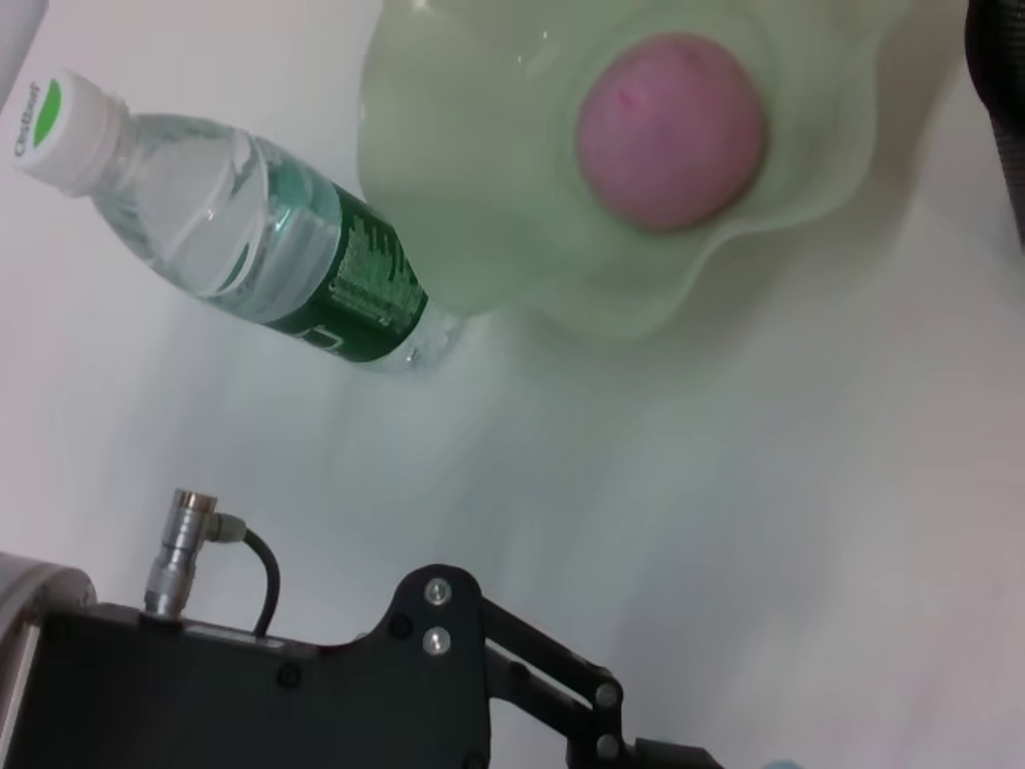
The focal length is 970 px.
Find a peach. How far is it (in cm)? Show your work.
Position in the image: (671, 130)
Opposite edges: (591, 186), (750, 80)
Size in pixels = √((750 − 591)² + (186 − 80)²) = 191 px
Real size ≈ 6.4 cm
Depth = focal length × real size ÷ size in pixels = 970 × 6.4 ÷ 191 = 32.5 cm
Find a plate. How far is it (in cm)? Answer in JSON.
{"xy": [482, 225], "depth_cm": 37.3}
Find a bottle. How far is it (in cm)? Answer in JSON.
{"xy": [258, 225], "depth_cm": 31.7}
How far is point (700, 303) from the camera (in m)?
0.350
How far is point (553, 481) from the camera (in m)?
0.363
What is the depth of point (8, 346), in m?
0.575
